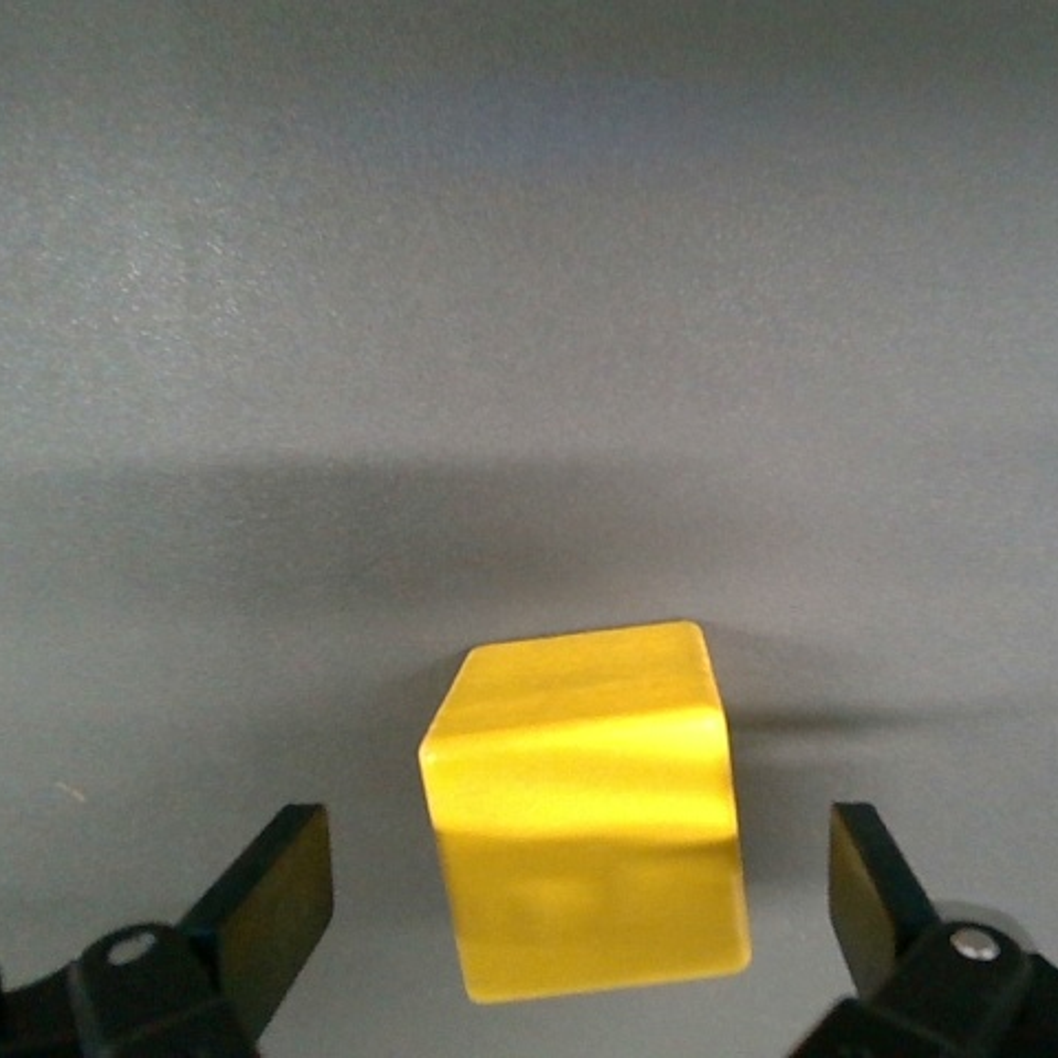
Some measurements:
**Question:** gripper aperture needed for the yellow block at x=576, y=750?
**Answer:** About 4.7cm

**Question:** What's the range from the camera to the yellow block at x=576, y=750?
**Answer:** About 13.2cm

